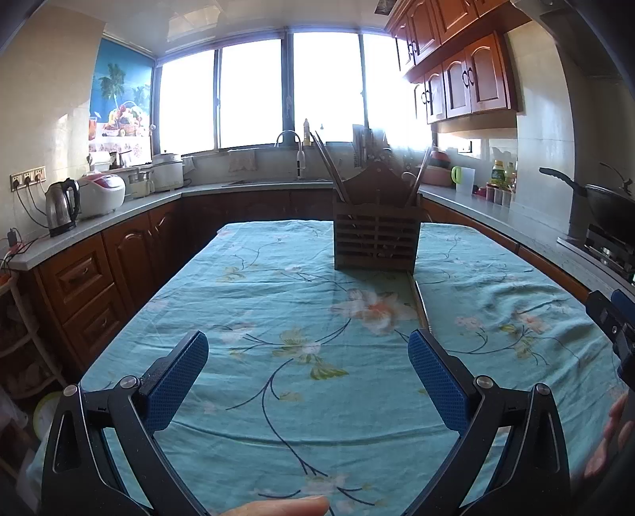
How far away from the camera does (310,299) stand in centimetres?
33.4

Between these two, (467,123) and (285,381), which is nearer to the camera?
(285,381)

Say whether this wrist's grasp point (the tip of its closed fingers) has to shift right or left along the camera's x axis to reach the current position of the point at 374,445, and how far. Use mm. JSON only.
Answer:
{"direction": "right", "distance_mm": 50}

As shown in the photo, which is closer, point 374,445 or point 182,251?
point 374,445

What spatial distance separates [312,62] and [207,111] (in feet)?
3.43

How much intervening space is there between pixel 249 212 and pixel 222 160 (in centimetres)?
74.3

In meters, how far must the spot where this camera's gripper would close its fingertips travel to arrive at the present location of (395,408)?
0.12

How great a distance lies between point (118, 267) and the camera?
0.85 m

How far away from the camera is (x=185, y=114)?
5.928 feet

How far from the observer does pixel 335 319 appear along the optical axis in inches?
11.35

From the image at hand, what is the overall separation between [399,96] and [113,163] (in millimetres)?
2372

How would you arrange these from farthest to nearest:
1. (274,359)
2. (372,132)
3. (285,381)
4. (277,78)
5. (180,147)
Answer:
(180,147) → (277,78) → (372,132) → (274,359) → (285,381)

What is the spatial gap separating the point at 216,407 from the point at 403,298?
0.27m

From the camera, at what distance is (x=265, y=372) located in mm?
210

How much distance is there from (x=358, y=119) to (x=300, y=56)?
81.1 centimetres

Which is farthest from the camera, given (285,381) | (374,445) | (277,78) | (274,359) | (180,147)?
(180,147)

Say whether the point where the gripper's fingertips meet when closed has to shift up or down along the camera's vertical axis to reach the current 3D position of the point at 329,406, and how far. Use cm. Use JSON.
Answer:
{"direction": "down", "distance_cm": 8.4}

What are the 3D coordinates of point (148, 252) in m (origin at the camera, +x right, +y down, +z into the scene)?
(-0.811, -0.042, 1.082)

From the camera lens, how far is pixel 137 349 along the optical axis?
220mm

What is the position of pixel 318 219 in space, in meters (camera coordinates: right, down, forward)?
(0.077, -0.242, 1.420)

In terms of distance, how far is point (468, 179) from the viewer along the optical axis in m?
1.14

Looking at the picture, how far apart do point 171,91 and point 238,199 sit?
63.60 inches

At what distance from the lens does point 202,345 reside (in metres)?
0.10

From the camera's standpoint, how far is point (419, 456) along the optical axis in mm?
119

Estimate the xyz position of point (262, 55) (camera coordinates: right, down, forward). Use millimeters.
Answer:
(-392, -1846, 1608)

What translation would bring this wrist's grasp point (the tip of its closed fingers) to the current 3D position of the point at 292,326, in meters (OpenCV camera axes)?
(-0.015, 0.042, 0.147)
